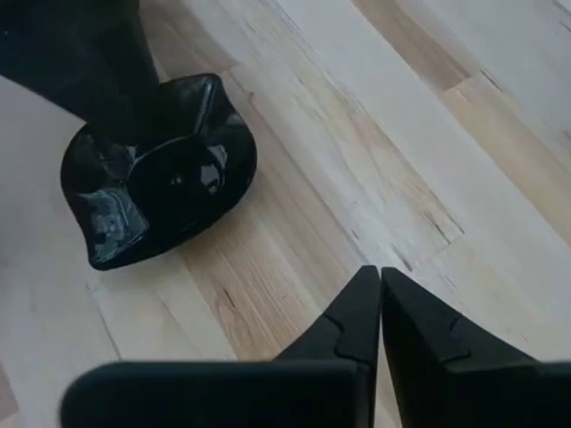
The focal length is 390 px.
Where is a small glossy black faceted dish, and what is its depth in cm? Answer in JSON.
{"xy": [156, 178], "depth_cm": 16.6}
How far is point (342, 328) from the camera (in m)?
0.07
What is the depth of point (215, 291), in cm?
18.2
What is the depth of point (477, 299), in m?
0.20
